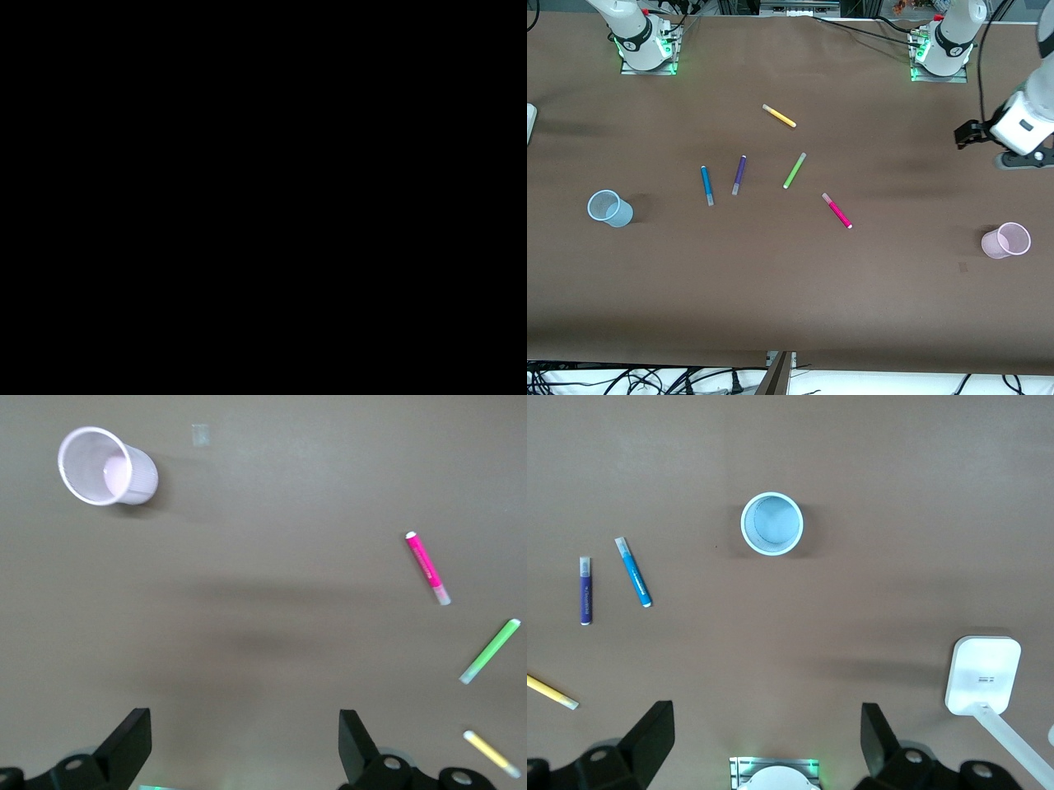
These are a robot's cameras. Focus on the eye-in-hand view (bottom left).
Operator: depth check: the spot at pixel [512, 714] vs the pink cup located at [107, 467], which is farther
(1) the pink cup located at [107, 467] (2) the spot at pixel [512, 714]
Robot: 2
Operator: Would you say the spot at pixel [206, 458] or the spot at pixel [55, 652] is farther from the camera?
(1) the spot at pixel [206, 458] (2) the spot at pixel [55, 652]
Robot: 2
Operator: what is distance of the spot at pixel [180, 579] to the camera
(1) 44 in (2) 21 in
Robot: 2
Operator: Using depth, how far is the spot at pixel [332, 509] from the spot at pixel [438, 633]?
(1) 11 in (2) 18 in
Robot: 1
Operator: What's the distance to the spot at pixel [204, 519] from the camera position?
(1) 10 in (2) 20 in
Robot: 2
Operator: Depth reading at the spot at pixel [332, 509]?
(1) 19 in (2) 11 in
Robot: 1
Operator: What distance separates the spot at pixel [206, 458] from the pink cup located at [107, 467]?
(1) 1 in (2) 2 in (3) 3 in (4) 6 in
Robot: 4
